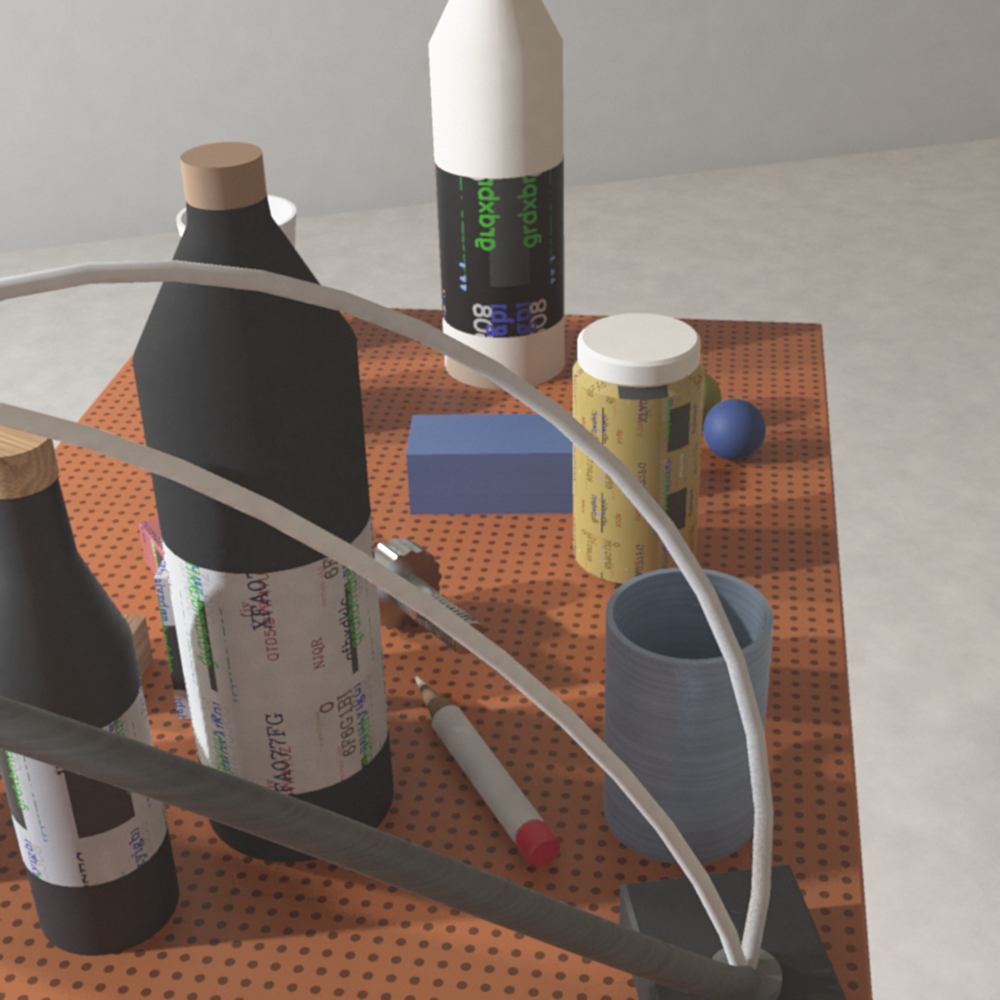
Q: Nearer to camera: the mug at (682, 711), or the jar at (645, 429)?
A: the mug
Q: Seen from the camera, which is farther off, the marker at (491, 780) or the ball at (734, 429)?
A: the ball
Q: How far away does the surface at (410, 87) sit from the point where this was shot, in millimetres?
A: 3346mm
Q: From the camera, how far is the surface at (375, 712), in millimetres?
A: 672mm
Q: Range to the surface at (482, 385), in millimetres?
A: 1082mm
